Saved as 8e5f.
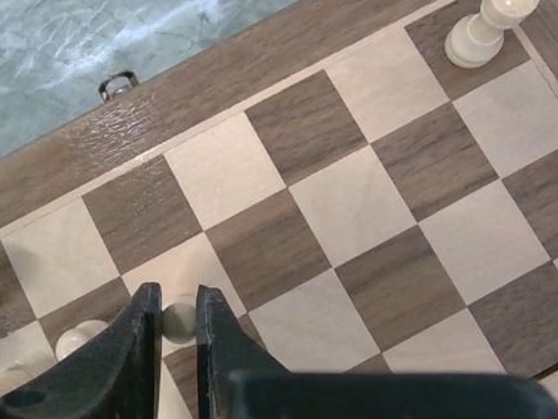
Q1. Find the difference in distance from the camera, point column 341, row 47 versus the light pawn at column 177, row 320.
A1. 43 millimetres

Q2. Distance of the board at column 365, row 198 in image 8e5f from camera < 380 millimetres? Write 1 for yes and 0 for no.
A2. 1

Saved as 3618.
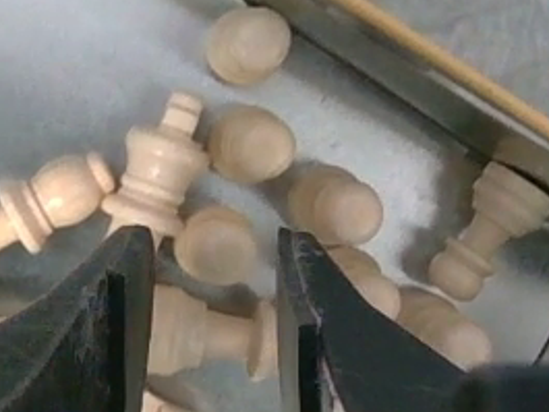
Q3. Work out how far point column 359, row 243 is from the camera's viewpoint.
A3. 176 millimetres

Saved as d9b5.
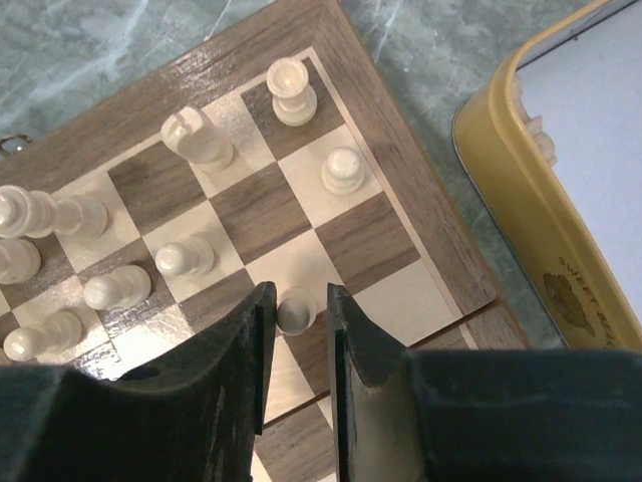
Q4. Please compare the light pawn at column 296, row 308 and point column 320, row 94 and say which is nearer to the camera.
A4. The light pawn at column 296, row 308

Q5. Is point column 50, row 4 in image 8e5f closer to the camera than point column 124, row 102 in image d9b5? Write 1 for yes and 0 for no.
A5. 0

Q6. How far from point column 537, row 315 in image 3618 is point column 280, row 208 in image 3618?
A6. 62 millimetres

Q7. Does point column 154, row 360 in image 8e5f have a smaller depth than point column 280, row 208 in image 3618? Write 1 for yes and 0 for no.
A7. 1

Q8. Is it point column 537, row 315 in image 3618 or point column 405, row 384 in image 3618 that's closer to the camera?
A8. Point column 405, row 384 in image 3618

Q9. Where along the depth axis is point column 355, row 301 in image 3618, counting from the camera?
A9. 111 millimetres

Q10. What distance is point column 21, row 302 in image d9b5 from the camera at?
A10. 173 millimetres

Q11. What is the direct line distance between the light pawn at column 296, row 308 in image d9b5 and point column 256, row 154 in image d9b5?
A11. 64 millimetres

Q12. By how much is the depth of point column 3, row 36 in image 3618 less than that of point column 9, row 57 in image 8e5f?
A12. 30 millimetres

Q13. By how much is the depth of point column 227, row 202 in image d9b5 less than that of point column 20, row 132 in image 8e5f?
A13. 31 millimetres

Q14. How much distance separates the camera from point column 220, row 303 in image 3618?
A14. 180 millimetres

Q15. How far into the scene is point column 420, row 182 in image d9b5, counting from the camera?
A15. 167 millimetres

